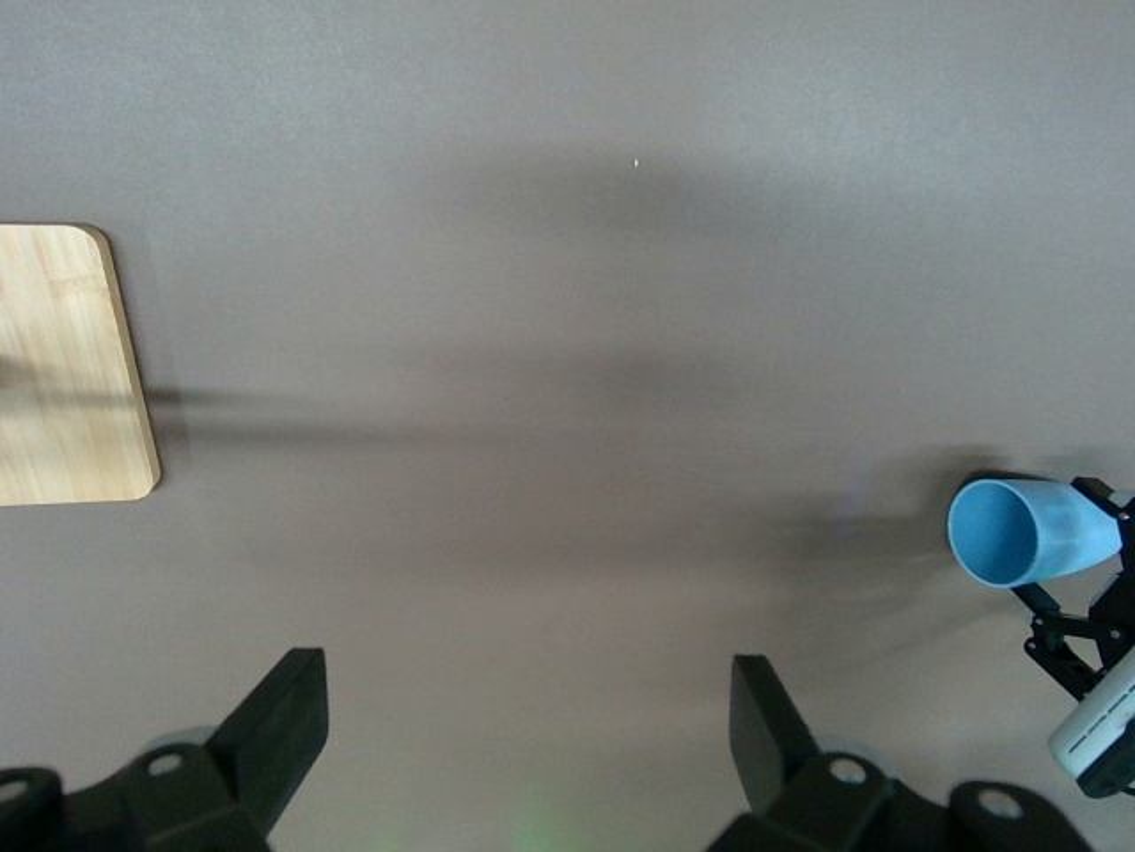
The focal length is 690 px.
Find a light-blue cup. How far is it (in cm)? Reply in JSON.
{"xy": [1018, 531], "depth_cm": 51.0}
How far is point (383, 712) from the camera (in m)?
0.521
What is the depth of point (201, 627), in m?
0.466
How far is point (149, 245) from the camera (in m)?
0.368
